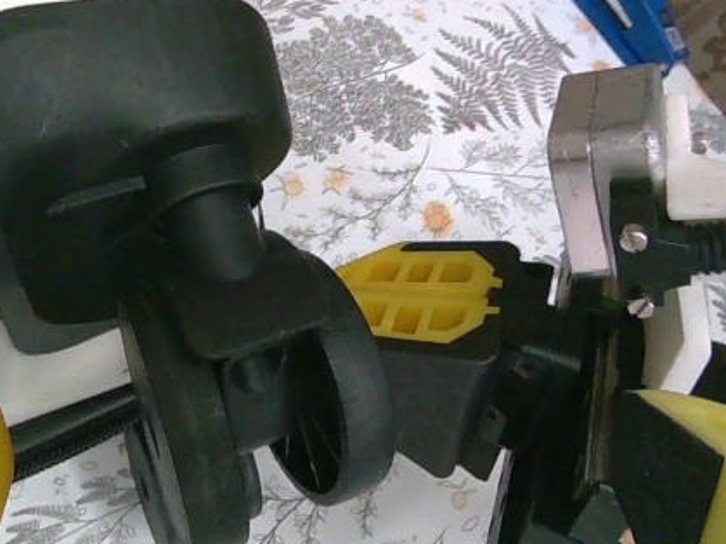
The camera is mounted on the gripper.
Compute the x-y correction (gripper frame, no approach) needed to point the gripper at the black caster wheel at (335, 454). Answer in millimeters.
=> Go 5 mm to the right and 37 mm down.
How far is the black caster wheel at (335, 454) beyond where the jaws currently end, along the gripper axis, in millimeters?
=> 29 mm ahead.
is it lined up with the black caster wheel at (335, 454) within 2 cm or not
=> nope
